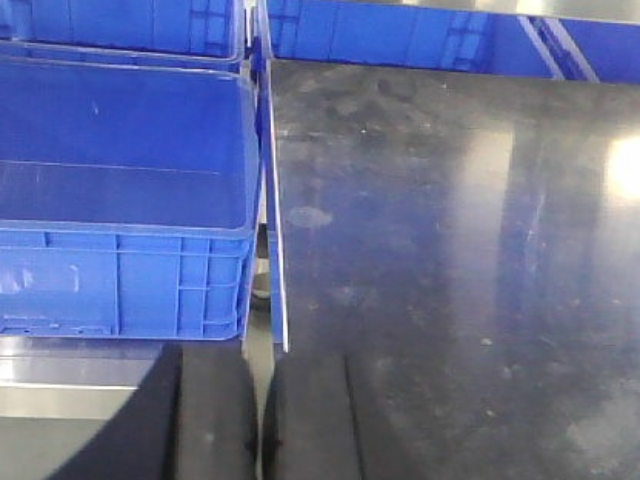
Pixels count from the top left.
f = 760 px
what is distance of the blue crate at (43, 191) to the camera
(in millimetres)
approximately 973 millimetres
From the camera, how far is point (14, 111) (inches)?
approximately 37.6 inches
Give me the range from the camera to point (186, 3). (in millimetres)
approximately 1158 millimetres
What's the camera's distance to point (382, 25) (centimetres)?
approximately 115.3 centimetres
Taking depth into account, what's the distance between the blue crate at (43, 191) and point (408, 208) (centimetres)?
approximately 68.0 centimetres
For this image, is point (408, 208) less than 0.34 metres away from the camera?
no
